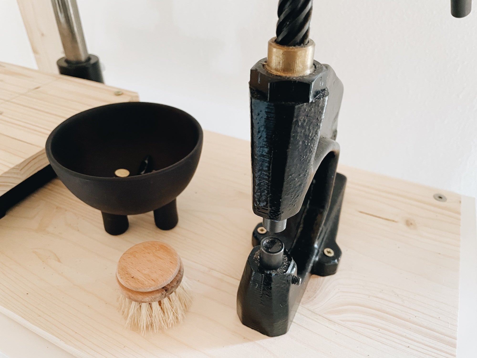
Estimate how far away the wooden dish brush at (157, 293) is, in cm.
35.7
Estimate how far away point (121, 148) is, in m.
0.46
